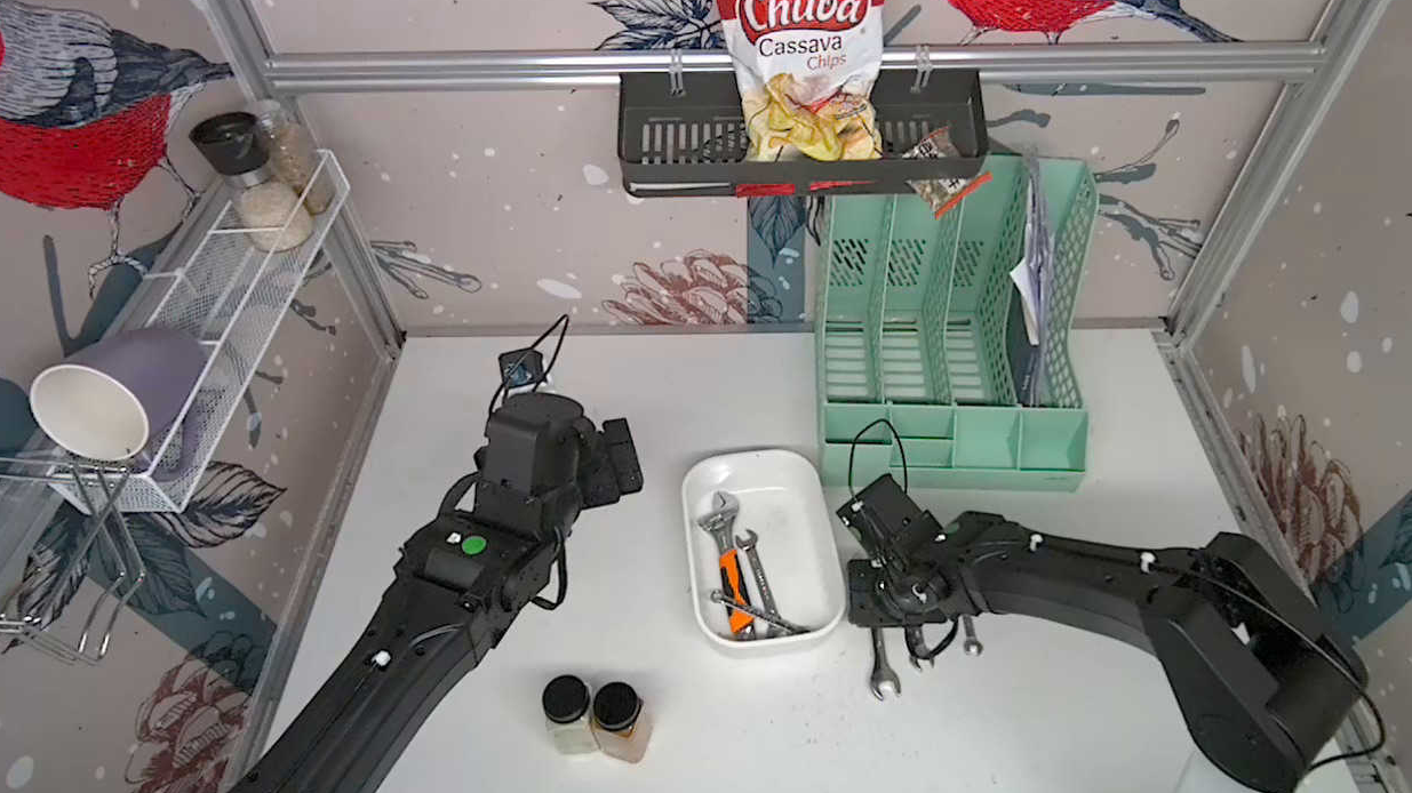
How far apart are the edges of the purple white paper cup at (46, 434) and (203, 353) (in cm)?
12.2
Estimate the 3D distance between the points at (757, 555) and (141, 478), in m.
0.604
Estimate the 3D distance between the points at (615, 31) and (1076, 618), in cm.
78.6
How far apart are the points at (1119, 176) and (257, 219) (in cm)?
104.4
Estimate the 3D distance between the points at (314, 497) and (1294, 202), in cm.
131.1
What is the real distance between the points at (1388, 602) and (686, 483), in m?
0.772
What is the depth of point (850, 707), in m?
0.877
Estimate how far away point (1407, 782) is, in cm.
86.7
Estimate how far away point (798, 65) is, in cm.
85.0
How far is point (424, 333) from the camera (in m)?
1.256
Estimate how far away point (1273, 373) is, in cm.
109.1
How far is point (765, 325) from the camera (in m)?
1.281
